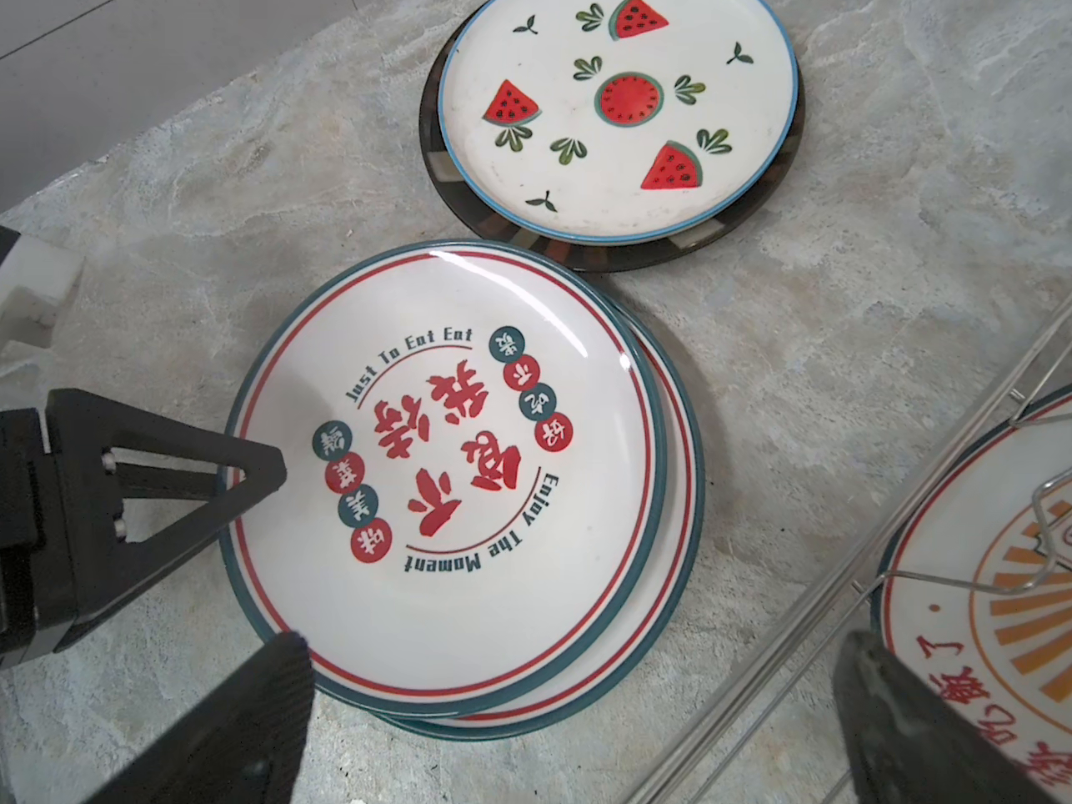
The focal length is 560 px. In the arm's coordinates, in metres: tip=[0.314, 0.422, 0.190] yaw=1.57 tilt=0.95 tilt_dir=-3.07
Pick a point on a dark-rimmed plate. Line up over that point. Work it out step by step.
Dark-rimmed plate: pixel (652, 257)
Where the gripper would land: (587, 659)
Offset right in the image ≈ 0.038 m
Offset up in the image ≈ 0.168 m
Image right, in the arm's axes = (cos(yaw), sin(yaw)) = (cos(1.57), sin(1.57)) = (0.001, 1.000)
Image up, in the arm's axes = (-sin(yaw), cos(yaw)) = (-1.000, 0.001)
Move = offset right × image right + offset up × image up = 0.038 × (0.001, 1.000) + 0.168 × (-1.000, 0.001) = (-0.168, 0.038) m
Target = tip + move = (0.314, 0.422) + (-0.168, 0.038) = (0.146, 0.460) m
Length of the move = √((-0.168)² + 0.038²) = 0.172 m
Lined up to begin with (within 0.02 m)? 0.172 ≥ 0.02, so no
